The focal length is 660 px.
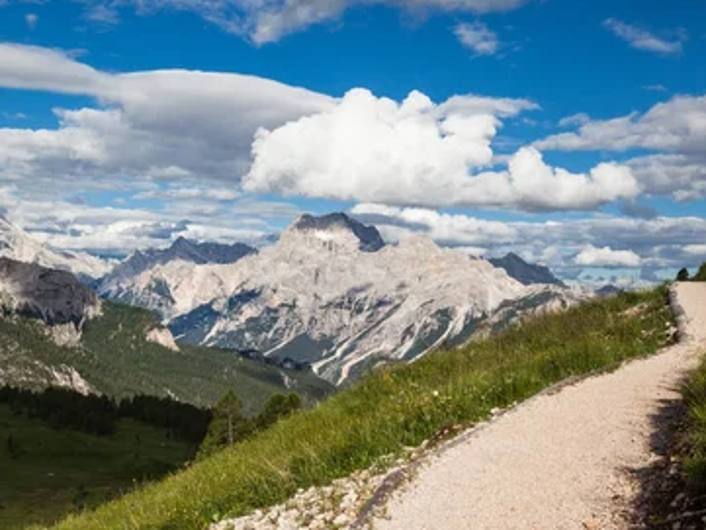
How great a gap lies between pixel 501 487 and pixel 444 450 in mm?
2139

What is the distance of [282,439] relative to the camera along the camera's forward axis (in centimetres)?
1837

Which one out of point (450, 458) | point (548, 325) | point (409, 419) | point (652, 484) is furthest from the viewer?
point (548, 325)

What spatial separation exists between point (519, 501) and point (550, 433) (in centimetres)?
358

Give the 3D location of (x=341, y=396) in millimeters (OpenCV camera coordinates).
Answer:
(-461, 4446, 22305)

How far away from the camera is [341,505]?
40.0 feet

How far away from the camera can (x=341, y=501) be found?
12.4 meters

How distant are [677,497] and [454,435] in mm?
5797

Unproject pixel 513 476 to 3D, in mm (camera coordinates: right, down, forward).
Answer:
(2882, 3891, 12543)

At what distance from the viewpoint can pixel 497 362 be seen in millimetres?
23248

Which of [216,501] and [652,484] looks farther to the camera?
[216,501]

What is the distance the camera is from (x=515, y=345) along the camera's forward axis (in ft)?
90.5

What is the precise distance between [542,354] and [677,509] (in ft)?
41.8

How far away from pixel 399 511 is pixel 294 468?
3.88 meters

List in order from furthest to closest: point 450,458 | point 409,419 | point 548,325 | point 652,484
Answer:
point 548,325 > point 409,419 > point 450,458 > point 652,484

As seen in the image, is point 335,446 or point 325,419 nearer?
point 335,446

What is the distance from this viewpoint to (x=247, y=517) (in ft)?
42.3

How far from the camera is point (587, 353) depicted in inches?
867

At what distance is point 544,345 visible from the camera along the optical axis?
26494mm

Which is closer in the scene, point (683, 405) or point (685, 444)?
point (685, 444)

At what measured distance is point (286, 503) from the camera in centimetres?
1311

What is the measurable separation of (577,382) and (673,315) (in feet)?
37.9

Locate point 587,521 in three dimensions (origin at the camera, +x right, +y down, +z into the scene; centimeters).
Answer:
(351, 391, 1055)
